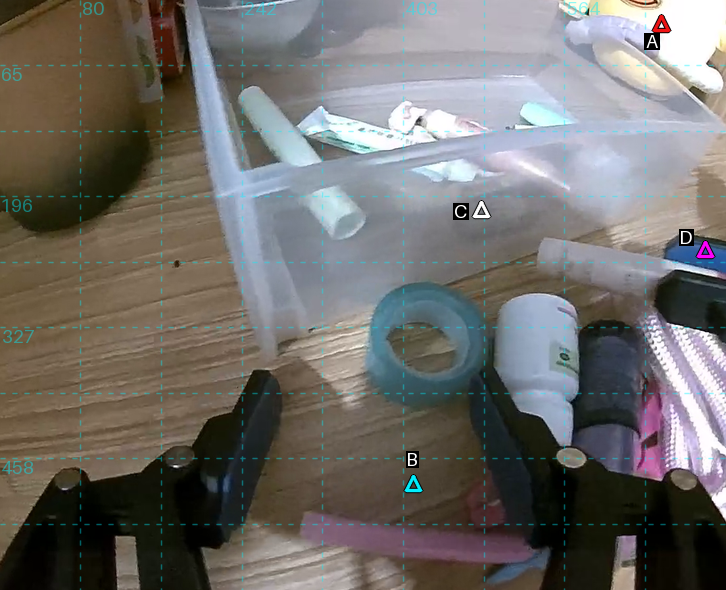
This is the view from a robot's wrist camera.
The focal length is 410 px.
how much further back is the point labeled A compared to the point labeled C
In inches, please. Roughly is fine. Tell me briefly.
Looks like 4 inches.
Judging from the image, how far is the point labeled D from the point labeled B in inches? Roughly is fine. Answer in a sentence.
My estimate is 5 inches.
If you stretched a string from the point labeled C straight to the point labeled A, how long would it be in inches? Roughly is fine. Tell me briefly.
About 13 inches.
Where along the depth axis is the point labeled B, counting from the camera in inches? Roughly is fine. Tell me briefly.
5 inches.
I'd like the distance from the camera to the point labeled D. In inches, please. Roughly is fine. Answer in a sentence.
It's roughly 4 inches from the lens.
